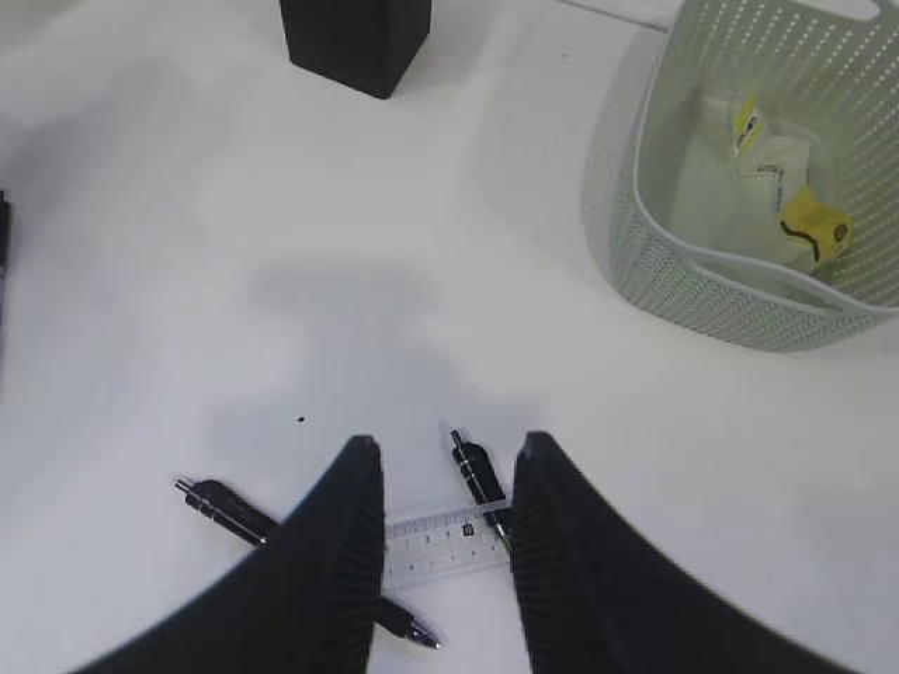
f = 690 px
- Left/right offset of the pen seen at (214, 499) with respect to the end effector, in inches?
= left: 4.3
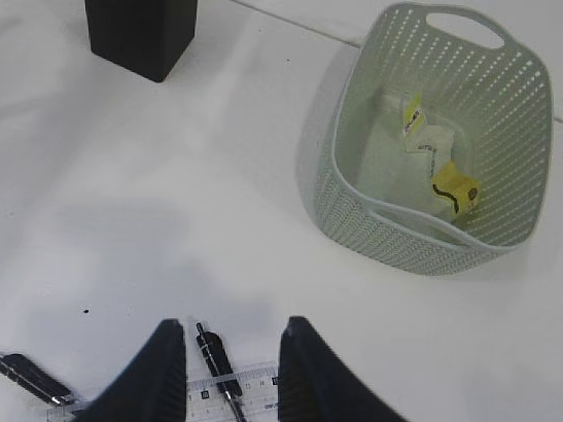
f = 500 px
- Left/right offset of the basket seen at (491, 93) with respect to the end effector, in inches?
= right: 9.6
